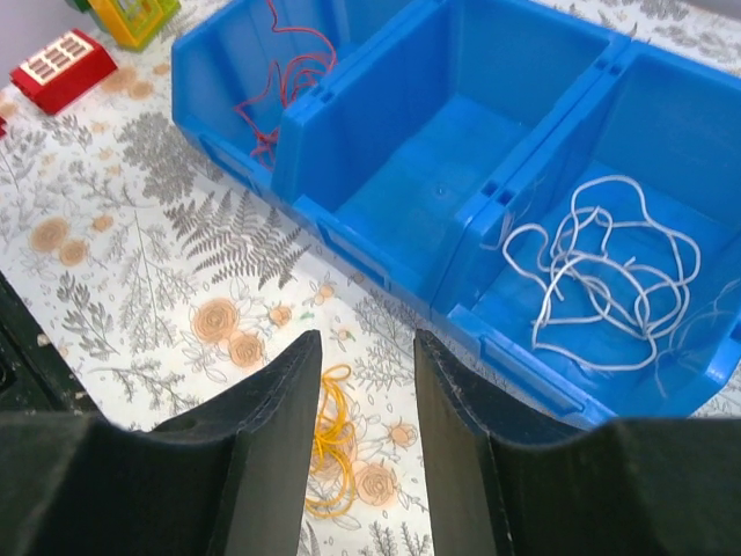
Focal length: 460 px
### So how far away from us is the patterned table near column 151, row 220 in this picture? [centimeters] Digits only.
44.5

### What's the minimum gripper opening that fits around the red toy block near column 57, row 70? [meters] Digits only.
0.067

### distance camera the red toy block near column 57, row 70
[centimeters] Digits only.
51.6

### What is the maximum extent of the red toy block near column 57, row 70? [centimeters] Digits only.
10.1

